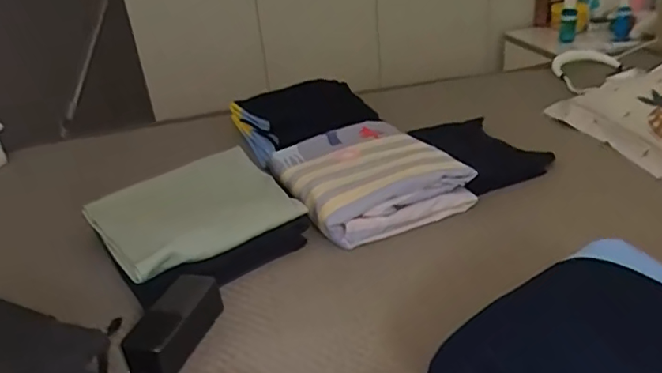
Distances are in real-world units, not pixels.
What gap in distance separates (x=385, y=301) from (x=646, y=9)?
1516 mm

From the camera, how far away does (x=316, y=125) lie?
1.038 m

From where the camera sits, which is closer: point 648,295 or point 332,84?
point 648,295

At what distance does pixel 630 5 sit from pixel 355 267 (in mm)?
1477

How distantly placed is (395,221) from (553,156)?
1.120 feet

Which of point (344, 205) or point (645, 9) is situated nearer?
point (344, 205)

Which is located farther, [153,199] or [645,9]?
[645,9]

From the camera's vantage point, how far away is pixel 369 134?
1.006m

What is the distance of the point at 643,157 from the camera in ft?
3.003

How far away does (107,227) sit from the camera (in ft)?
2.725

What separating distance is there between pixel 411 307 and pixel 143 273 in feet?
1.101

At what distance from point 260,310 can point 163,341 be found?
0.140m

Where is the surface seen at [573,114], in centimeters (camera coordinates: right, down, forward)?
(47.1, -14.0, 105.7)

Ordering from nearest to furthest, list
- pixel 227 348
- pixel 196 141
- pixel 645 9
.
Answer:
pixel 227 348
pixel 196 141
pixel 645 9

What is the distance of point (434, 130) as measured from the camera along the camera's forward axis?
1.052 meters

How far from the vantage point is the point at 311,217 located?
2.596ft

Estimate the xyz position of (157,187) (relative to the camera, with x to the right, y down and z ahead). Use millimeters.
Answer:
(-269, 2, 845)

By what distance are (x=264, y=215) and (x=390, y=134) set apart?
0.343 meters

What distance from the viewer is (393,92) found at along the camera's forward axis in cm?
140.0

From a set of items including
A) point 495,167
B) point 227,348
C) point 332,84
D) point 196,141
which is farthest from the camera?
point 196,141

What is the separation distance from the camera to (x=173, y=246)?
2.273ft

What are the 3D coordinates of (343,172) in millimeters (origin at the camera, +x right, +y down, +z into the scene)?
(20, -22, 868)

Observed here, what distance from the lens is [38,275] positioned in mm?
1042
